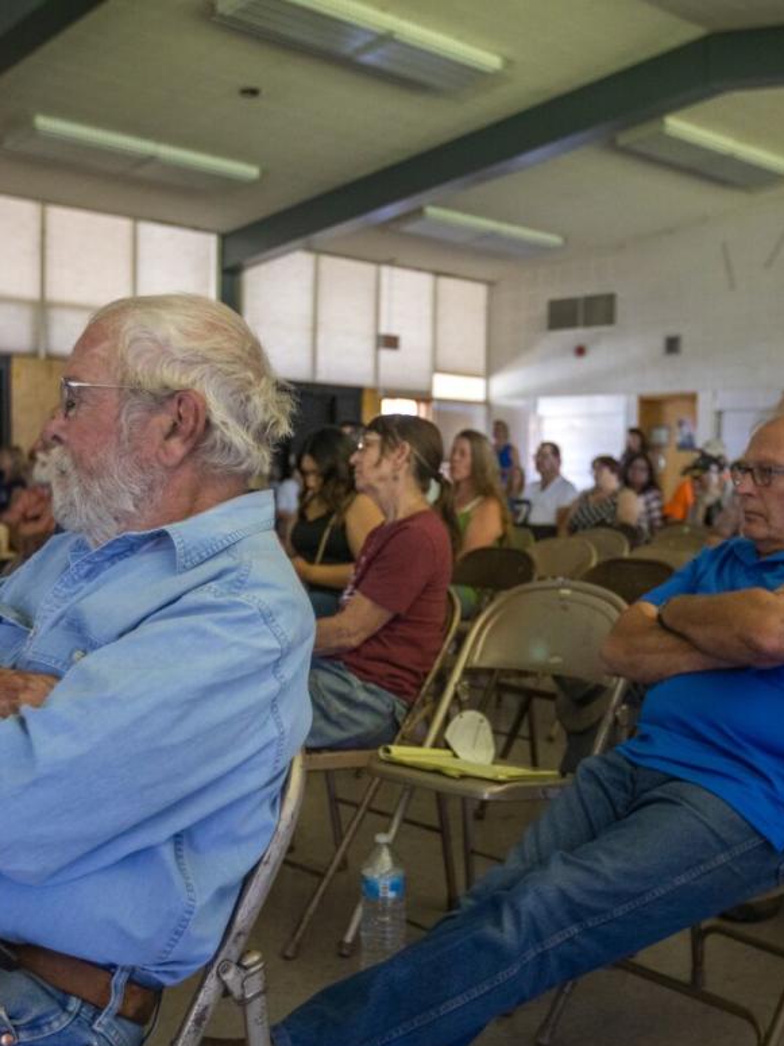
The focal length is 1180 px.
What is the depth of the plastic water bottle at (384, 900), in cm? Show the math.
Endpoints: (381, 833), (381, 961)
Actual size ≈ 32.5 cm
Apparent size = 961 - 833 = 128 px
Distance = focal length * actual size / apparent size = 1180 * 32.5 / 128 = 299.6 cm
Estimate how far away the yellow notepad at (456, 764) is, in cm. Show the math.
Endpoints: (379, 748), (542, 783)
Actual size ≈ 36.8 cm
Apparent size = sqrt((542 - 379)^2 + (783 - 748)^2) = 167 px
Distance = focal length * actual size / apparent size = 1180 * 36.8 / 167 = 260.0 cm
